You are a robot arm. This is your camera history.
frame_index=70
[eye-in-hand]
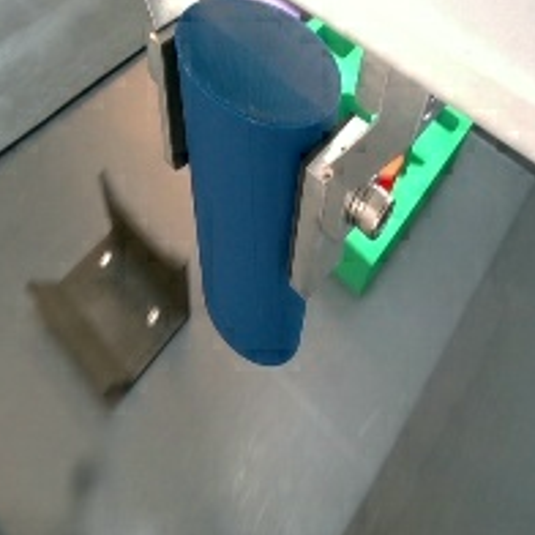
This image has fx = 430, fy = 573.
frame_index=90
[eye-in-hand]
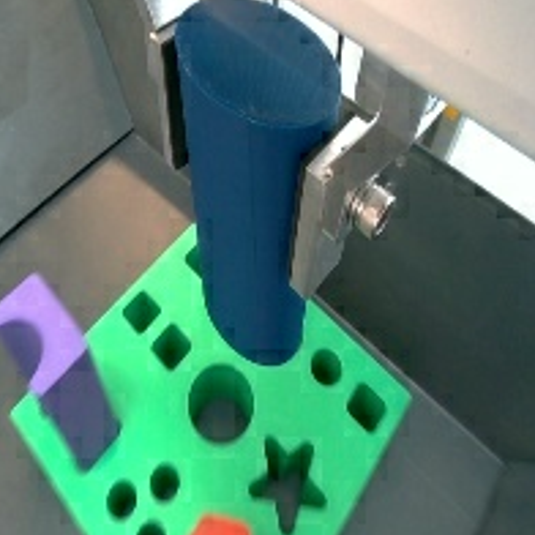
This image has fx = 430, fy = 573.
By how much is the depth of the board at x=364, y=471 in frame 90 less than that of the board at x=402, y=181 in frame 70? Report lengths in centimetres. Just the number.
15.4
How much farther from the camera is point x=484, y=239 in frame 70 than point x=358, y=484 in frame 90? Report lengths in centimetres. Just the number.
20.3
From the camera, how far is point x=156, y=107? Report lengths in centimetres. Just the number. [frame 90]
50.2
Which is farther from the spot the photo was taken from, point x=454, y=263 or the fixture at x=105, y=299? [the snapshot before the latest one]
point x=454, y=263
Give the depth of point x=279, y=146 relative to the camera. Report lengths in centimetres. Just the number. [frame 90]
11.6
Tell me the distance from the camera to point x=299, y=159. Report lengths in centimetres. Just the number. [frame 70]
12.0
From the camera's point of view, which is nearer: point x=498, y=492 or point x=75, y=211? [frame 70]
point x=498, y=492
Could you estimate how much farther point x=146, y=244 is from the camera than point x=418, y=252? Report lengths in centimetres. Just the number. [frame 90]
9.1
